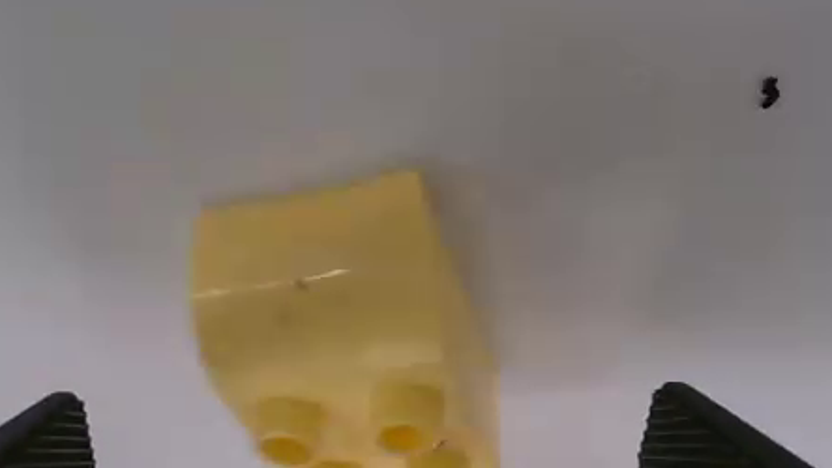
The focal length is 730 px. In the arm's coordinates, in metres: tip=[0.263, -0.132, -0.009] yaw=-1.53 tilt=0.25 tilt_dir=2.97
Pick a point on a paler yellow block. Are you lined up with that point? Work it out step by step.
Paler yellow block: pixel (330, 326)
Going straight down, the gripper lands at: (370, 429)
Gap right in the picture ≈ -0.004 m
Gap up in the picture ≈ 0.016 m
Picture right, in the arm's axes = (cos(yaw), sin(yaw)) = (cos(-1.53), sin(-1.53)) = (0.041, -0.999)
Picture up, in the arm's axes = (-sin(yaw), cos(yaw)) = (0.999, 0.041)
Move = gap right * picture right + gap up * picture up = -0.004 * (0.041, -0.999) + 0.016 * (0.999, 0.041) = (0.016, 0.005) m
Target = tip + move = (0.263, -0.132) + (0.016, 0.005) = (0.279, -0.127) m
Length of the move = sqrt(0.016^2 + 0.005^2) = 0.017 m
Lined up (within 0.02 m)? 0.017 < 0.02, so yes
